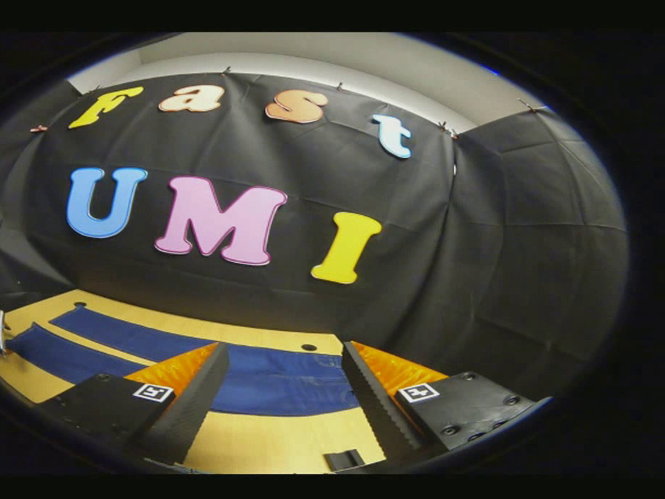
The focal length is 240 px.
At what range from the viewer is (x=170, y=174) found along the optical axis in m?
0.515

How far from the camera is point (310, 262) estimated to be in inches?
27.90

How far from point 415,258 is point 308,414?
0.663 meters

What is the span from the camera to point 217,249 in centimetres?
60.7

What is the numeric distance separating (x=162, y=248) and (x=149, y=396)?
66.3cm

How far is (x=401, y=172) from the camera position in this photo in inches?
29.95

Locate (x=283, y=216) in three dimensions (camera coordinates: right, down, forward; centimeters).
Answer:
(-14.0, -11.1, 65.3)

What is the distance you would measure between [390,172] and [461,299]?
55.2cm

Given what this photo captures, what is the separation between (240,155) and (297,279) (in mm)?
461

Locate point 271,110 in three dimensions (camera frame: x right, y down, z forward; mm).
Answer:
(-163, -505, 589)

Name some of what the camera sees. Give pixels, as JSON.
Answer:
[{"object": "small dark block", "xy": [343, 460]}]

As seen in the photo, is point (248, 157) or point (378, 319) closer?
point (248, 157)

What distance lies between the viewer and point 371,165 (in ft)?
2.355

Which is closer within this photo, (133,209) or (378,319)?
(133,209)

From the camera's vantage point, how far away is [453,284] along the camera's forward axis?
2.461 ft

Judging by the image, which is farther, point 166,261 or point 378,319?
point 378,319

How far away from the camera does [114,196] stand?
1.459 feet

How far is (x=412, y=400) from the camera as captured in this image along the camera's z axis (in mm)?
65
